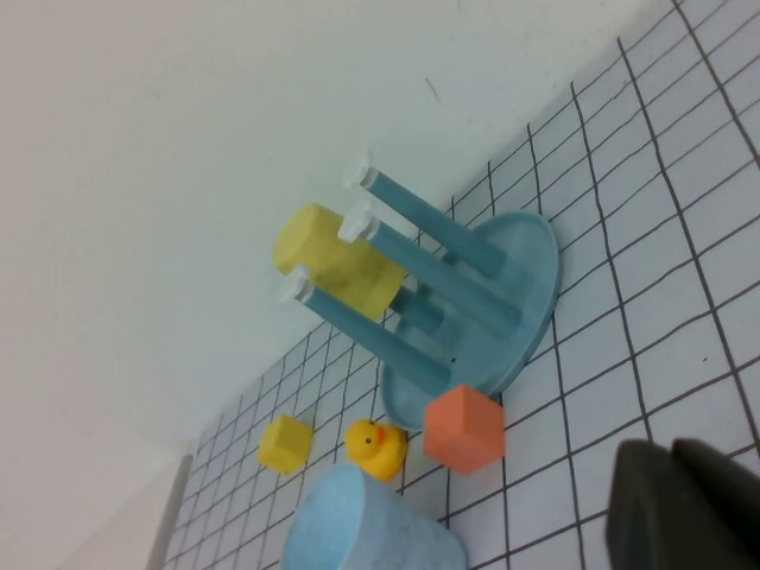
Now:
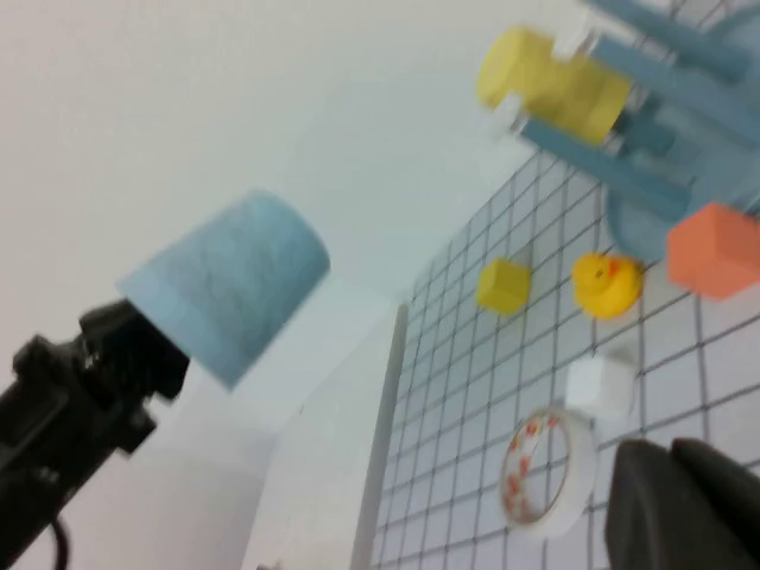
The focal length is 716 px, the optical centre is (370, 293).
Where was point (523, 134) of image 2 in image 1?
[306, 306]
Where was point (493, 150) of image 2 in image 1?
[291, 309]
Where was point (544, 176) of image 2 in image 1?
[334, 339]
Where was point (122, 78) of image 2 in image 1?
out of view
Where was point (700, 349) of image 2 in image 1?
[446, 521]
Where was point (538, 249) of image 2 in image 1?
[322, 410]
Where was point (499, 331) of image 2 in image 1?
[277, 491]
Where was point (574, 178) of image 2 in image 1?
[358, 345]
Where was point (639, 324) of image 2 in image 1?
[400, 493]
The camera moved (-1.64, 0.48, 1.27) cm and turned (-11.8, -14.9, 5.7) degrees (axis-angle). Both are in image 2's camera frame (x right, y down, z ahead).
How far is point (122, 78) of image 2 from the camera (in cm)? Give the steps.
Same point in image 1: out of view, so can't triangulate
Estimated depth ≈ 70.1 cm
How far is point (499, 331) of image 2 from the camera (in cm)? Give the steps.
Same point in image 1: (277, 491)
Lens distortion: small
With the camera's turn undone = (277, 491) rotated by (11.8, 14.9, -5.7) degrees = (477, 337)
Shift in x = 477 - 499 = -22 px
Pixels from centre = 477 - 370 = 107 px
Depth = (focal length · move right - pixels from centre · move ahead) / shift = (716 · (-1.64) - 107 · 1.27) / (-22) = (-1174.24 - 135.89) / (-22) = -1310.13 / (-22) = 59.6 cm
